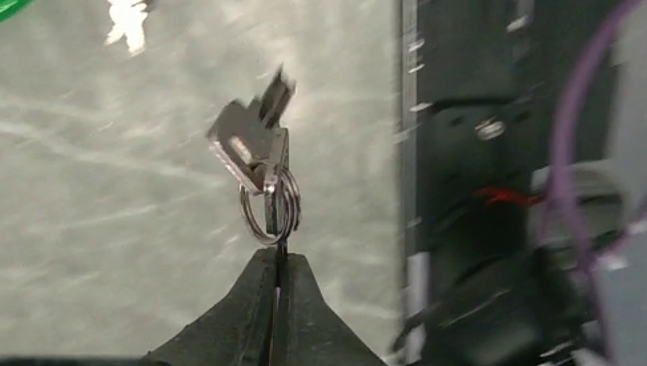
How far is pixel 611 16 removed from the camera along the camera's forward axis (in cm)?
33.3

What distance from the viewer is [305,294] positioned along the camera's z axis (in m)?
0.110

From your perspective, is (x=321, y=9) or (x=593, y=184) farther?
(x=593, y=184)

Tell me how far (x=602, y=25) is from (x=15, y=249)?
0.419 metres

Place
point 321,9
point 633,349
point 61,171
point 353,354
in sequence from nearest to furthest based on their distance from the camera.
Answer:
point 353,354 → point 321,9 → point 61,171 → point 633,349

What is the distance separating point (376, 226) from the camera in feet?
1.347

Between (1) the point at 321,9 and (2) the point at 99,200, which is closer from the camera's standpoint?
(1) the point at 321,9

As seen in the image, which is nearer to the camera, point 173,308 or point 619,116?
point 619,116

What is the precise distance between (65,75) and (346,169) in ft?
0.611

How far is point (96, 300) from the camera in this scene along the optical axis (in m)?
0.440

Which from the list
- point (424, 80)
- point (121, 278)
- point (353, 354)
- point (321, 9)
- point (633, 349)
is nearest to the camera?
point (353, 354)

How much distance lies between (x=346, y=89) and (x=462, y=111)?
0.239 ft

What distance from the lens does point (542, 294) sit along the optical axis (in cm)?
28.1

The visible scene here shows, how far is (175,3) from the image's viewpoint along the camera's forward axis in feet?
1.078

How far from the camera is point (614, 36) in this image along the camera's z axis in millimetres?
339

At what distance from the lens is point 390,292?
0.442 m

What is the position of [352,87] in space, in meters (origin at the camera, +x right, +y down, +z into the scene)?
(0.017, -0.059, 0.356)

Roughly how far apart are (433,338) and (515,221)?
0.126 metres

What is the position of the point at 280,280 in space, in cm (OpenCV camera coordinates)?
(-0.9, 2.0, 11.9)

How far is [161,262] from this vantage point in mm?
422

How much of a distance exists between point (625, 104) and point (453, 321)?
18.3 centimetres

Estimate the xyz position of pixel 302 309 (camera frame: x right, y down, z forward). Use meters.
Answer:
(-0.004, 0.023, 0.102)

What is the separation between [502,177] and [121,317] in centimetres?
30.7
